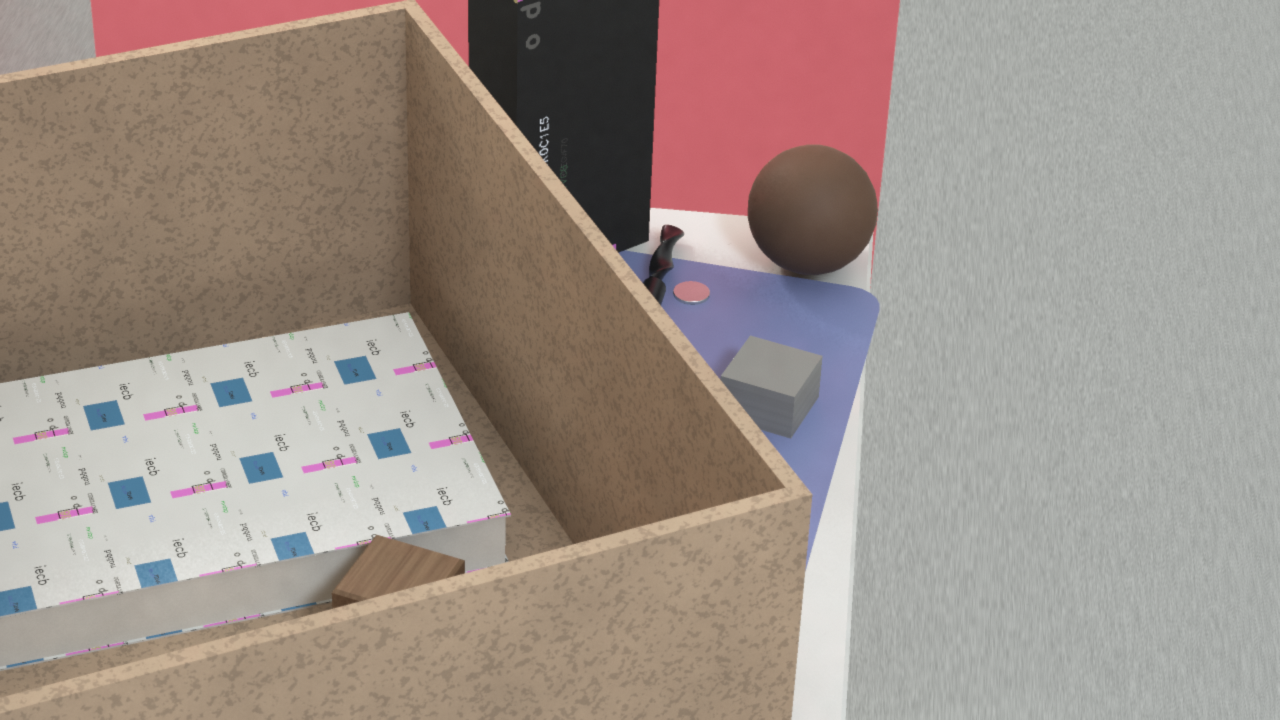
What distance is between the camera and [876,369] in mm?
2463

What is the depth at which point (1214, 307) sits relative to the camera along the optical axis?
8.412 feet

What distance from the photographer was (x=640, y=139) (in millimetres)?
1362

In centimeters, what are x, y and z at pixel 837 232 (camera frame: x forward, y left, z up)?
(134.5, -9.9, 6.4)

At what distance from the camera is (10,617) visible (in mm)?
1106

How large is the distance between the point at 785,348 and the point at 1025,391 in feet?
3.900

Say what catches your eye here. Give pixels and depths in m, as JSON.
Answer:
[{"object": "block", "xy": [774, 384], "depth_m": 1.265}]

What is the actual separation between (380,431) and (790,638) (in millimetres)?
280

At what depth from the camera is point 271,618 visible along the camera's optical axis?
1151mm

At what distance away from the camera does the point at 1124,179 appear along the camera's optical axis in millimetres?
2747

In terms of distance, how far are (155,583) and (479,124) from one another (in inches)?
9.71

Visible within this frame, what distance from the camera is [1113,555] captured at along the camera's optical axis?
225.8cm

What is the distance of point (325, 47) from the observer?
4.073 ft

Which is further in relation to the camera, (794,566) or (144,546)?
(144,546)

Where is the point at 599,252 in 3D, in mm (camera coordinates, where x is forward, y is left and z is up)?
(1088, 16, 44)

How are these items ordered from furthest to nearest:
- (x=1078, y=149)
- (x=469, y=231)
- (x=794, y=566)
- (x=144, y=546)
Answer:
(x=1078, y=149) → (x=469, y=231) → (x=144, y=546) → (x=794, y=566)

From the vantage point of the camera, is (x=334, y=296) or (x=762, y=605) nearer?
(x=762, y=605)

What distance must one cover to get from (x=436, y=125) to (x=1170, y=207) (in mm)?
1593
